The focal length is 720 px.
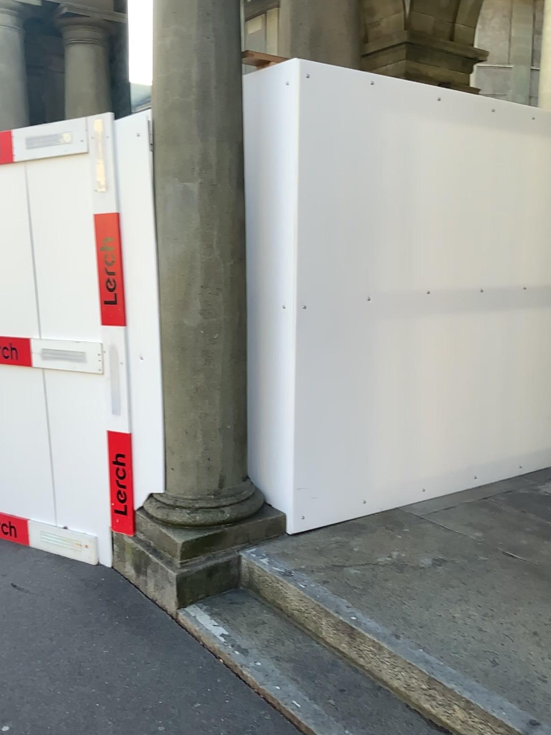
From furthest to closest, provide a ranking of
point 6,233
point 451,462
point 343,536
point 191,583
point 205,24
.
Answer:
1. point 451,462
2. point 6,233
3. point 343,536
4. point 191,583
5. point 205,24

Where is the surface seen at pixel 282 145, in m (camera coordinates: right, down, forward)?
(0.03, -0.96, 3.12)

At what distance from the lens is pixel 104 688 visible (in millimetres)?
2530

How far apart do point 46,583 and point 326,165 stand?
2321 mm

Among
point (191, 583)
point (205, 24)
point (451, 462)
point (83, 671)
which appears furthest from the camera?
point (451, 462)

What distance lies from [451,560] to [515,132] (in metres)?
2.35

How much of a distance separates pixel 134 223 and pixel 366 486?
1.67m

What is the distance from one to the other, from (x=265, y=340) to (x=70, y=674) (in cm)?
163

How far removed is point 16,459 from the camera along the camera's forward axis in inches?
154

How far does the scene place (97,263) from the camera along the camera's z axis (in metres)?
3.28

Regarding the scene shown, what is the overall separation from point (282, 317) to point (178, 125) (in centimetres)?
92

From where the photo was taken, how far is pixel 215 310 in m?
3.10

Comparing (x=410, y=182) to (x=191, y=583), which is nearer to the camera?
(x=191, y=583)

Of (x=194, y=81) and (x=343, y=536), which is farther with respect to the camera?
(x=343, y=536)

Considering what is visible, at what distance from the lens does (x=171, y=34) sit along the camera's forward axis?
2931 mm

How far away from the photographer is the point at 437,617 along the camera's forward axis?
2586 millimetres

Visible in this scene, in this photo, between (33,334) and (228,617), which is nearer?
(228,617)

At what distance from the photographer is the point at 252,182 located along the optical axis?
3358 mm

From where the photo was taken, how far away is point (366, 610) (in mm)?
2655

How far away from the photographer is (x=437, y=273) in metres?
3.65

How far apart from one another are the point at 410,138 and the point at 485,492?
1.95 metres

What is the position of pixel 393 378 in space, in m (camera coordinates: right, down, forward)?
(0.59, 0.05, 3.54)

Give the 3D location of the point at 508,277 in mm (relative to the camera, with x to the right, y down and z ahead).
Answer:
(1304, -505, 4009)
